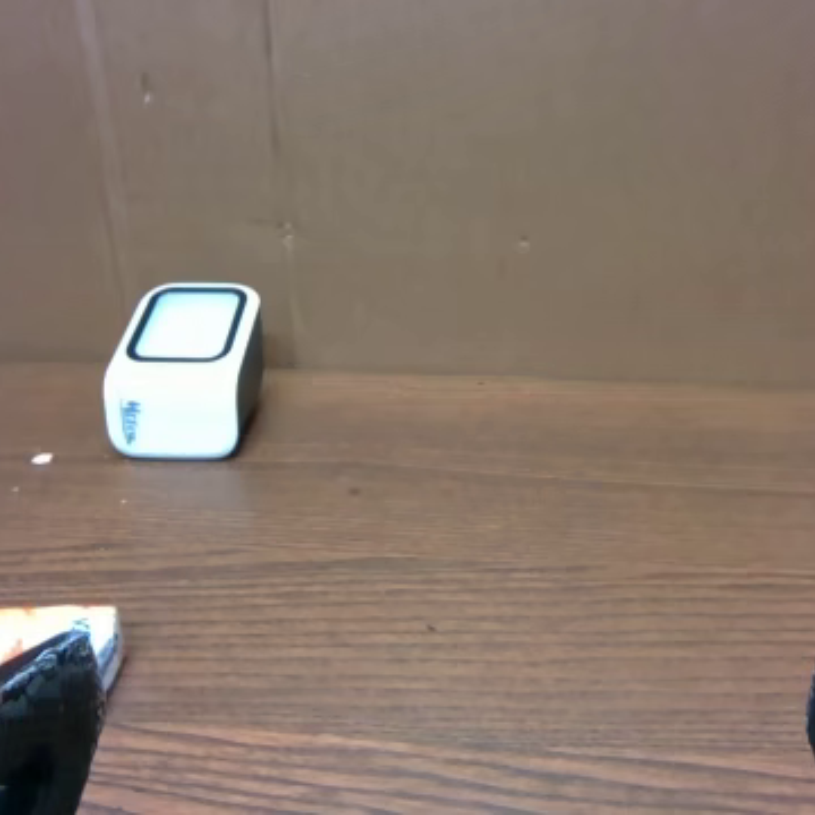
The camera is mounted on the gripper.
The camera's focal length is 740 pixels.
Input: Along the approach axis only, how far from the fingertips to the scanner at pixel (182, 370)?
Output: Roughly 0.381 m.
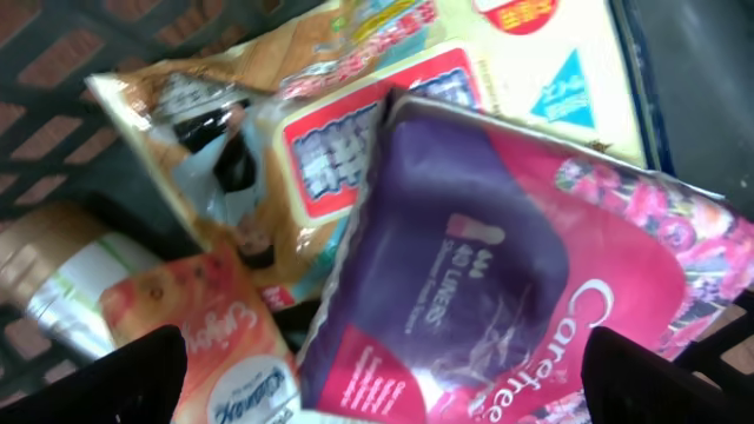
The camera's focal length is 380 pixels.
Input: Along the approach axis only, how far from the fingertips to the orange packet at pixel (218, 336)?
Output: Roughly 0.043 m.
